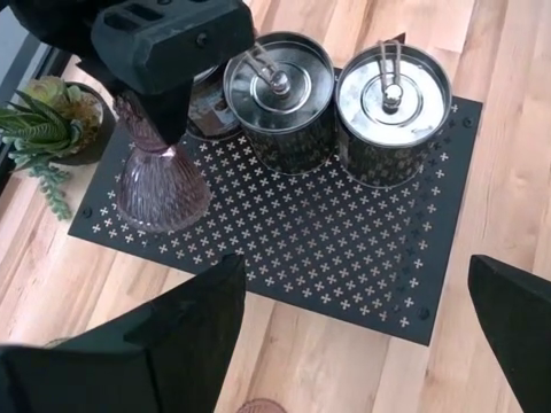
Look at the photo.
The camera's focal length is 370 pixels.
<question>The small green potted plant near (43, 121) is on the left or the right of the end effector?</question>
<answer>left</answer>
